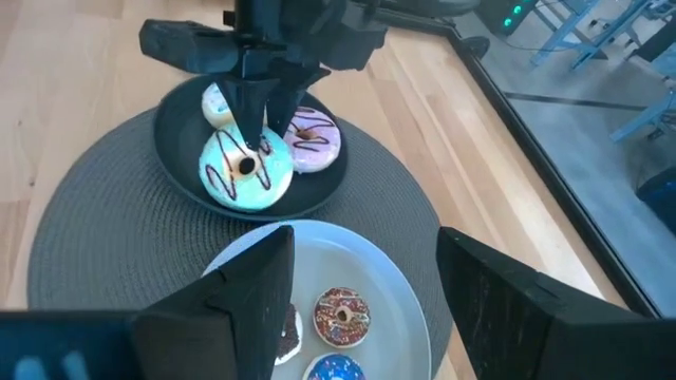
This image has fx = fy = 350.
Determine whether the dark plate at (182, 128) is positioned to the right of the gripper in the frame. Write 1 for yes and 0 for no. 0
Determine whether the blue-iced donut at (245, 175) is positioned to the right of the gripper in the frame. Write 1 for yes and 0 for no. 0
Which way, and how far, should the hand shift sideways to be centered on the grey plate at (341, 260)? 0.7 centimetres to the left.
